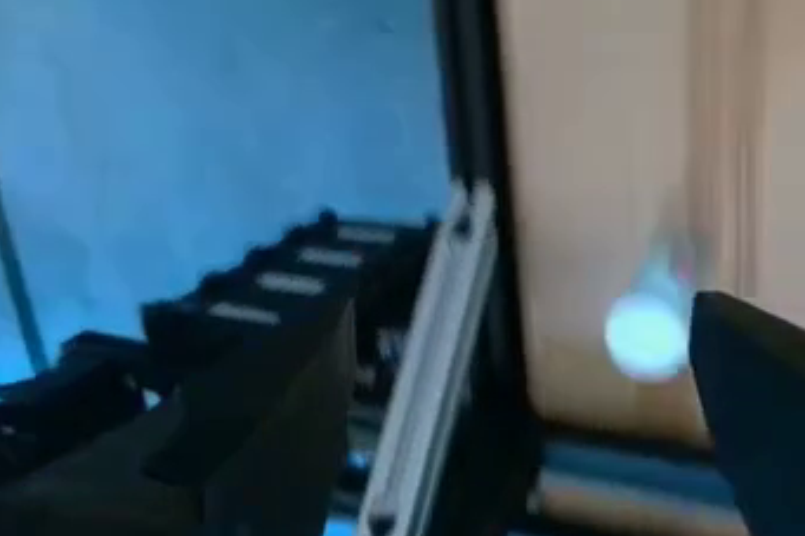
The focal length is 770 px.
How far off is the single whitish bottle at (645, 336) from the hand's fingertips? 150 millimetres
